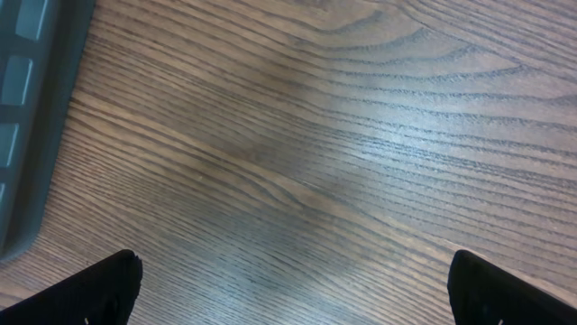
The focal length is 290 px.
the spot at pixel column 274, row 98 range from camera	19.5 centimetres
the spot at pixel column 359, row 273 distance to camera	20.2 centimetres
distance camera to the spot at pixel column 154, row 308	21.9 centimetres
